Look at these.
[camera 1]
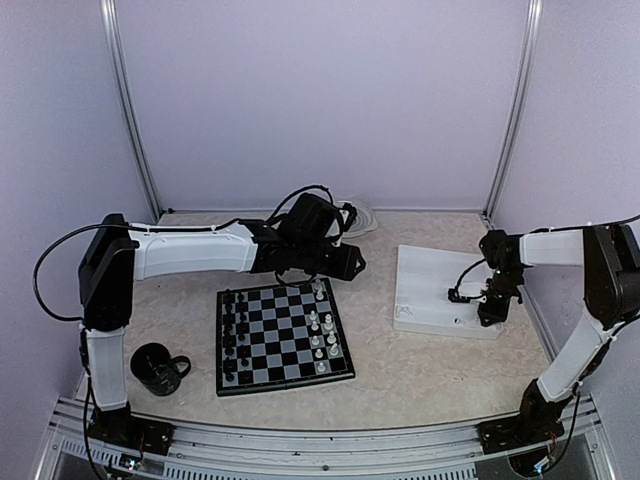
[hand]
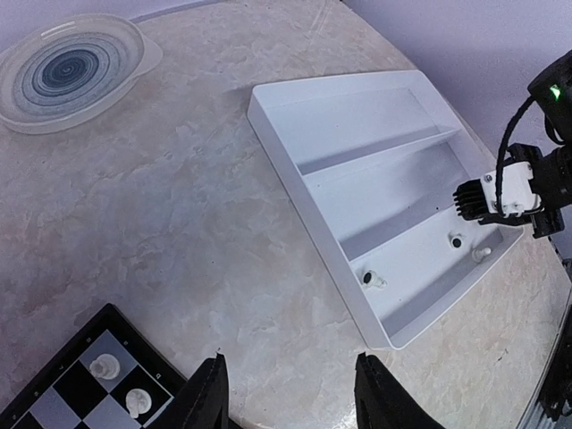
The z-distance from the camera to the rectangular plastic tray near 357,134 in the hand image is 346 mm.
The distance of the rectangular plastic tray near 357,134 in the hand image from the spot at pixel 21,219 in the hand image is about 353 mm.
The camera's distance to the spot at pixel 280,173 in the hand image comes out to 290 mm.
